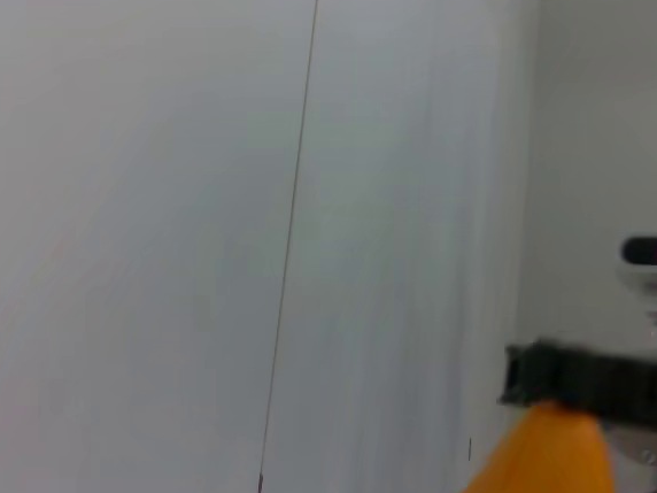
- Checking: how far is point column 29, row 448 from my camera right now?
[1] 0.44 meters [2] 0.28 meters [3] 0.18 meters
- 1
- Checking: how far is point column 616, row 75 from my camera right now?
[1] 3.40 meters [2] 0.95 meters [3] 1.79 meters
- 3
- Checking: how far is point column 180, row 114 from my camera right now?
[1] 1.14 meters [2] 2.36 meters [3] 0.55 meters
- 3
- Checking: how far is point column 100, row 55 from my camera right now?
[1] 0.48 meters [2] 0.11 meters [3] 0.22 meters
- 1
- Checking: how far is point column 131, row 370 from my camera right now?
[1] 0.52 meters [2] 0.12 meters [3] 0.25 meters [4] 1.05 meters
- 1
